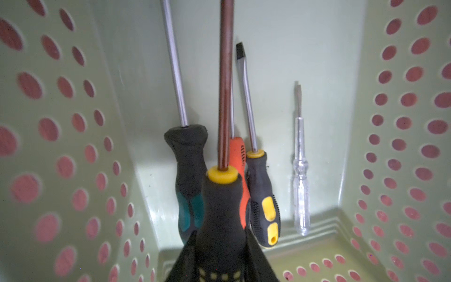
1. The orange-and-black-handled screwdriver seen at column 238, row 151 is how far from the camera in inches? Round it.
5 inches.
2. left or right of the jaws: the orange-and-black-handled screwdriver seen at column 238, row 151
Right.
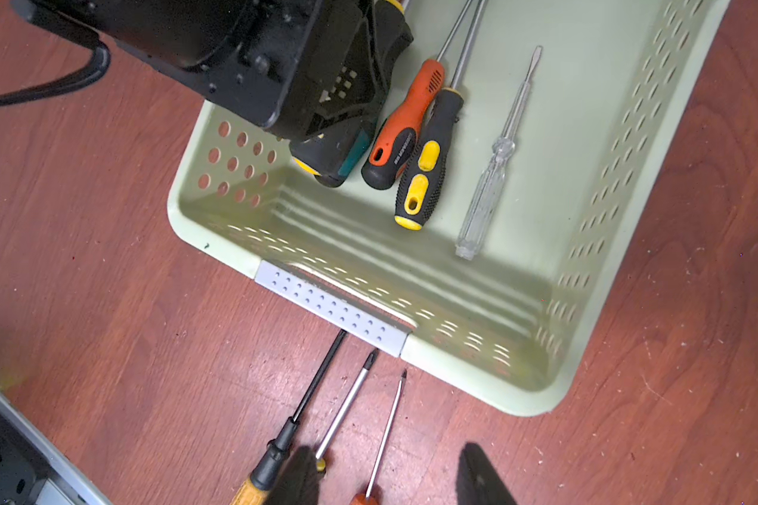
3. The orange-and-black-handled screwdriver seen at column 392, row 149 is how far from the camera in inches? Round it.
10 inches.
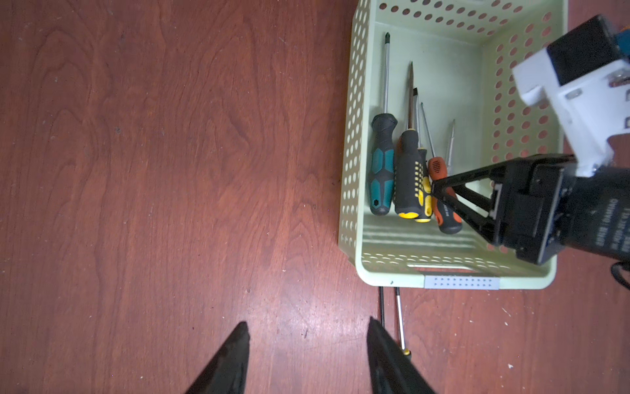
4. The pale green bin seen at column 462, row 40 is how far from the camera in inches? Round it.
12 inches.
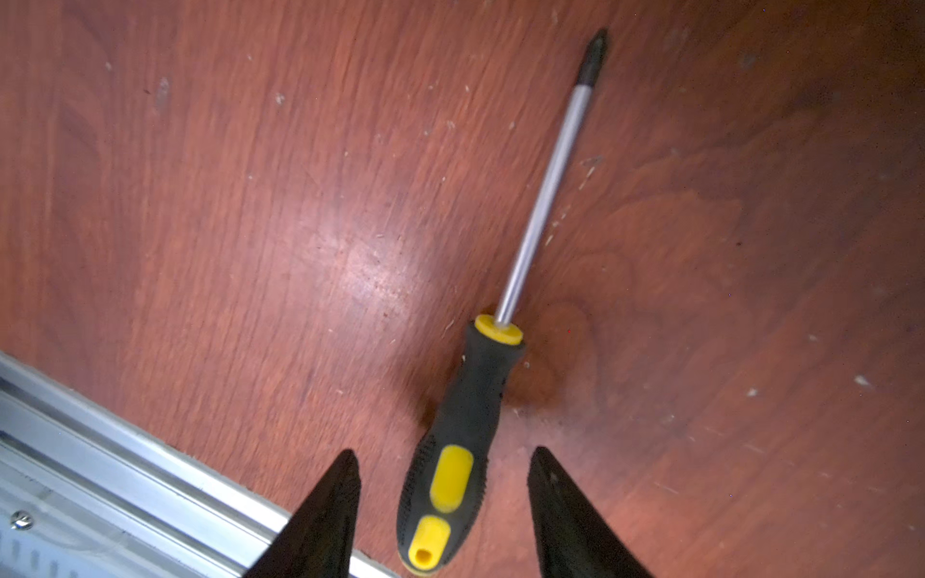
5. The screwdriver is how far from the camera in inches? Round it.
4 inches.
